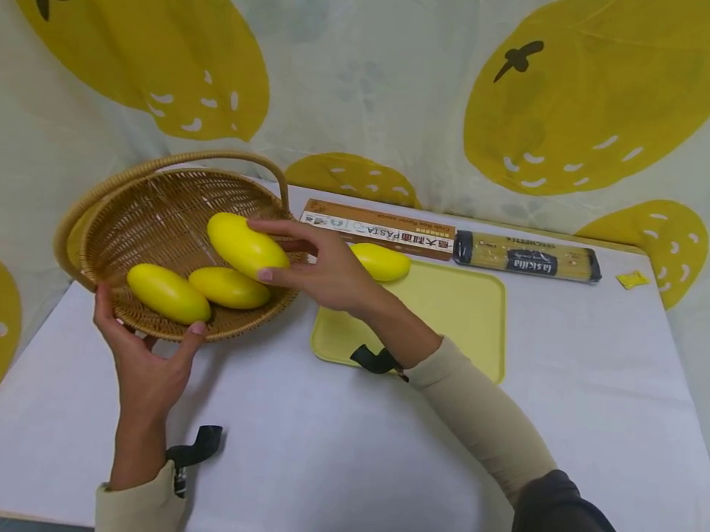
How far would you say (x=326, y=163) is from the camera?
635mm

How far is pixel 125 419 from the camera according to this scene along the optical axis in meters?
0.397

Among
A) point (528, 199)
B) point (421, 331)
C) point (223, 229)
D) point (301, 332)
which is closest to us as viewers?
point (421, 331)

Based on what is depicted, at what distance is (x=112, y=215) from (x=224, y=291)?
0.607ft

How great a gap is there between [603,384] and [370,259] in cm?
43.4

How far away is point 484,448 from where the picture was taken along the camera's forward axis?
35.6 cm

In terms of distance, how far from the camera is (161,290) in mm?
488

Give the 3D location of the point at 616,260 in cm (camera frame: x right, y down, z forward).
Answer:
(51.3, -1.3, 63.3)

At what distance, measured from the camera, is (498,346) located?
21.14 inches

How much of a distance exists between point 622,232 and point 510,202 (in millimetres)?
246

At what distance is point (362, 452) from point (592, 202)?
590 mm

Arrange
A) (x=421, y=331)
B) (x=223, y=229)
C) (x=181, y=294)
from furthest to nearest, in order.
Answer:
(x=181, y=294) → (x=223, y=229) → (x=421, y=331)

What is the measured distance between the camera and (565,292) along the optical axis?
58.7 centimetres

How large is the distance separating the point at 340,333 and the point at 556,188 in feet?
1.507

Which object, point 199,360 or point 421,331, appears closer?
point 421,331

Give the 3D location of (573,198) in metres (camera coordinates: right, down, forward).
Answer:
(0.392, -0.136, 0.585)

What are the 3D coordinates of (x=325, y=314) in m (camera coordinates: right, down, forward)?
(-0.046, 0.085, 0.553)

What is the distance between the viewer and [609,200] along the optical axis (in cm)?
57.7

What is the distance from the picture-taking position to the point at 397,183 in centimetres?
65.1

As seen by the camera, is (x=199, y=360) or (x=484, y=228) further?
(x=484, y=228)

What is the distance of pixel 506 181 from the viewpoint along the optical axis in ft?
1.910

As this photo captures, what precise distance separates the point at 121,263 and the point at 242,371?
240mm

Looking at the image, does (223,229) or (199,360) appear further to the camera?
(199,360)
